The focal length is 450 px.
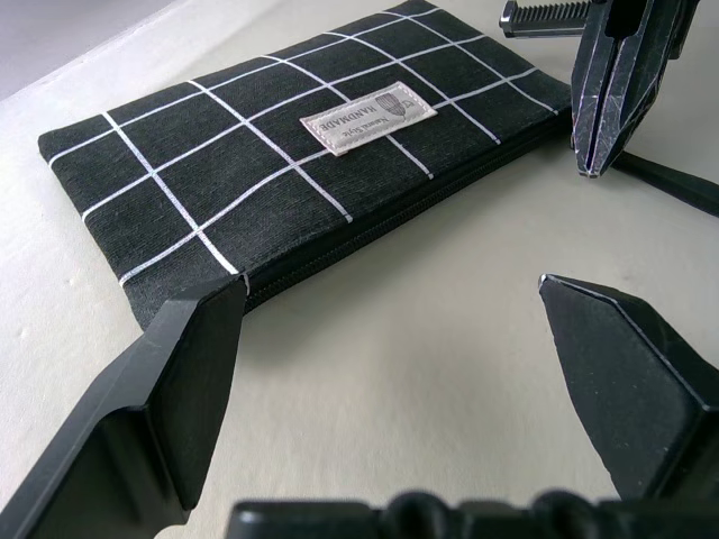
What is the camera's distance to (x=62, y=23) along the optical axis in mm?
261

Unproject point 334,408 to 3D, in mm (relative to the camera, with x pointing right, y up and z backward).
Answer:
(-8, -42, -135)

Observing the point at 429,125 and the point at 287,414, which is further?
the point at 429,125

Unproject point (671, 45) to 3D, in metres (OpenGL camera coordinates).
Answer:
(0.116, 0.085, -0.164)

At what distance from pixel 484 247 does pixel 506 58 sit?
111 millimetres

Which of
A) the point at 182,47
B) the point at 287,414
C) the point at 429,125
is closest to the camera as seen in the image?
the point at 287,414

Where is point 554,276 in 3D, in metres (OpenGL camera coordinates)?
(0.044, -0.001, -0.100)

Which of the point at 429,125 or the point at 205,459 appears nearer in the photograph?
the point at 205,459

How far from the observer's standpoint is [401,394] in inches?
5.44

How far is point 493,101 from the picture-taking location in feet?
0.647

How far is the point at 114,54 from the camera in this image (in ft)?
0.801

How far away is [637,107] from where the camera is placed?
166 millimetres

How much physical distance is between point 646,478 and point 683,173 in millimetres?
172

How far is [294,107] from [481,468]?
153 millimetres

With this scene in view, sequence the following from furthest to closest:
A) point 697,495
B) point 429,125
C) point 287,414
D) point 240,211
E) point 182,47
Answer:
1. point 182,47
2. point 429,125
3. point 240,211
4. point 287,414
5. point 697,495

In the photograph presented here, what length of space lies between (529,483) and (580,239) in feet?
0.325

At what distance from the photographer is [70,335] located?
145mm

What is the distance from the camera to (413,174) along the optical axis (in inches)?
6.52

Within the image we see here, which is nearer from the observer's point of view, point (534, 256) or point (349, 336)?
point (349, 336)

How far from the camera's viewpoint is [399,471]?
126 millimetres

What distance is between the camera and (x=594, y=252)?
0.174 meters

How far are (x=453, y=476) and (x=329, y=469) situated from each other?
3.5 cm
